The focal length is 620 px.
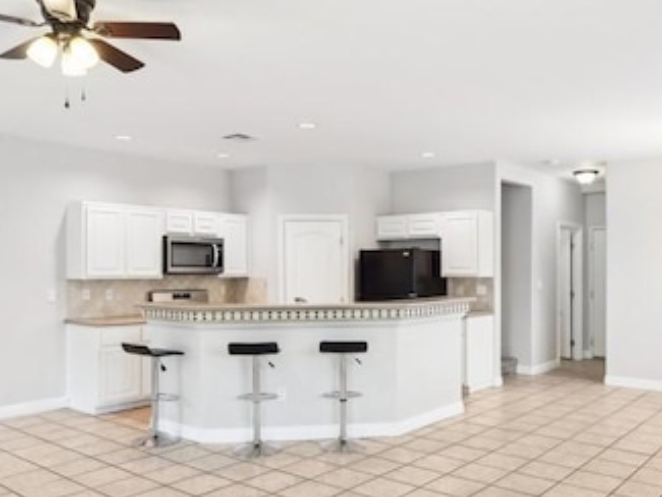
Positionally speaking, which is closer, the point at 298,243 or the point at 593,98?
the point at 593,98

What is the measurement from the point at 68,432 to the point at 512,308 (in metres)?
5.46

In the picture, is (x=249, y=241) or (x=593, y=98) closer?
(x=593, y=98)

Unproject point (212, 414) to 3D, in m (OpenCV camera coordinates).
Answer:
(-0.95, 1.36, 5.07)

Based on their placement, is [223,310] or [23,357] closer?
[223,310]

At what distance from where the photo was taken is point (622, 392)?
6787 millimetres

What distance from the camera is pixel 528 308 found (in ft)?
26.1

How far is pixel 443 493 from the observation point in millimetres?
3850

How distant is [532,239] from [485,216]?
1199 millimetres

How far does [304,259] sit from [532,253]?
298 centimetres

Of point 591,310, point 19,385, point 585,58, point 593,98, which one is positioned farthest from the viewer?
point 591,310

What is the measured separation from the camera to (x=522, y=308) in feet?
26.3

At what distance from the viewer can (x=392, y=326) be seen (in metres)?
5.17

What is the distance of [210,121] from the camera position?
18.0 ft

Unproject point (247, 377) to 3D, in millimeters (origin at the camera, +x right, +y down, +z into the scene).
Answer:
(-673, 1065, 5095)

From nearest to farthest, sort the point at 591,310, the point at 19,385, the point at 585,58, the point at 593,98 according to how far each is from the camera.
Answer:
the point at 585,58, the point at 593,98, the point at 19,385, the point at 591,310

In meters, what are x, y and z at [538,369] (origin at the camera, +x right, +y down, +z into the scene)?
(2.77, 1.61, 8.03)

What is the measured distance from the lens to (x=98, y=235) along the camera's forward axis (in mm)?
6468

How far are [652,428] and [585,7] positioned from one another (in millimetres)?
3928

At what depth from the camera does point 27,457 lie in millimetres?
4832

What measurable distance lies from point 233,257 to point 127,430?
2733 mm

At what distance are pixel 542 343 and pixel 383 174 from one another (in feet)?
10.2

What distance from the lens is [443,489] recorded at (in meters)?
3.92
